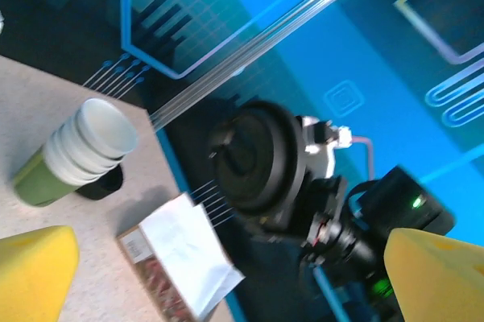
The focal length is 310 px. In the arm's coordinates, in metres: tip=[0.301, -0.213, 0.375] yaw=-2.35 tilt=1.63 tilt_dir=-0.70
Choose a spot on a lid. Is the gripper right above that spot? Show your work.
Lid: pixel (258, 157)
Going straight down, the gripper lands: below the picture
Gap right in the picture ≈ 0.038 m
Gap up in the picture ≈ 0.121 m
Picture right, in the arm's axes = (cos(yaw), sin(yaw)) = (cos(-2.35), sin(-2.35)) = (-0.703, -0.711)
Picture up, in the arm's axes = (-sin(yaw), cos(yaw)) = (0.711, -0.703)
Move = gap right × picture right + gap up × picture up = 0.038 × (-0.703, -0.711) + 0.121 × (0.711, -0.703) = (0.059, -0.112) m
Goal = tip + move = (0.301, -0.213) + (0.059, -0.112) = (0.360, -0.325) m
Distance to move = √(0.059² + (-0.112)²) = 0.127 m
Lined up (within 0.02 m)? 0.127 ≥ 0.02, so no
